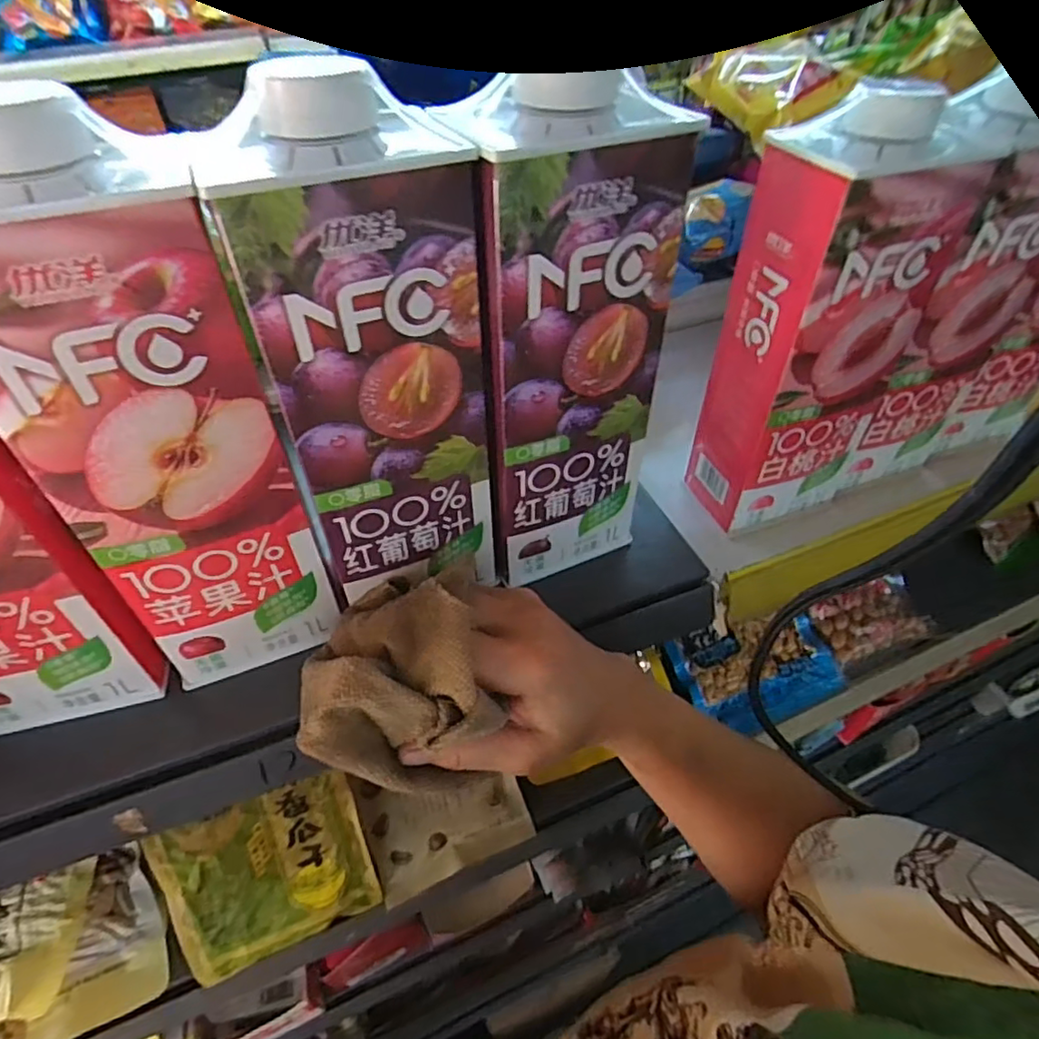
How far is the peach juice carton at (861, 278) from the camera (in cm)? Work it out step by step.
Endpoints: (882, 78), (775, 521)
Actual size ≈ 27.3 cm
Apparent size = √((882 - 775)² + (521 - 78)²) = 456 px
Focal length ≈ 610 px
Depth = focal length × actual size / apparent size = 610 × 27.3 / 456 = 36.5 cm
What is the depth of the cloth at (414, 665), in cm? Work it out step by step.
Endpoints: (403, 576), (403, 794)
Actual size ≈ 10.2 cm
Apparent size = 794 - 576 = 218 px
Depth = focal length × actual size / apparent size = 610 × 10.2 / 218 = 28.5 cm
